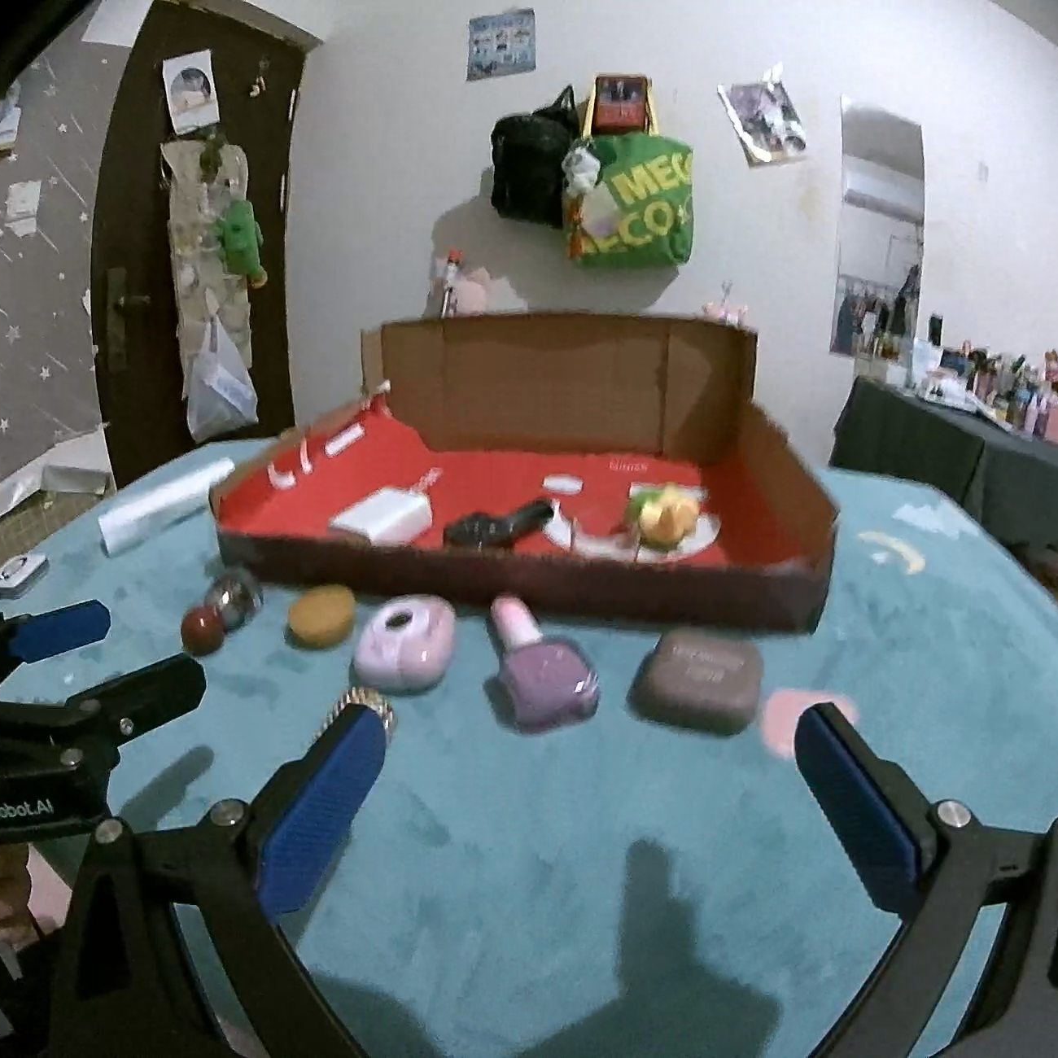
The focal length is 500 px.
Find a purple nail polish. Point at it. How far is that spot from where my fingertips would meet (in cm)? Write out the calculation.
Where the fingertips would meet: pixel (592, 702), depth ≈ 12.9 cm
Purple nail polish: pixel (553, 688), depth ≈ 18.8 cm
Ahead = object depth - fingertip depth = 18.8 - 12.9 = 5.9 cm
Right of the fingertips ≈ -1.5 cm
Down from the fingertips ≈ 1.1 cm
Total distance = sqrt(ahead^2 + right^2 + down^2) = sqrt(5.9^2 + (-1.5)^2 + 1.1^2) = 6.2 cm
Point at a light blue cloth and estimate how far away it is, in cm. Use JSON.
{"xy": [616, 887], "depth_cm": 13.1}
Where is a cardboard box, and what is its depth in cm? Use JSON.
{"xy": [666, 387], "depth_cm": 43.2}
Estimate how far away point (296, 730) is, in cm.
17.5
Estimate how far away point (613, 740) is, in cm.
18.6
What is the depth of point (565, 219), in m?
1.042
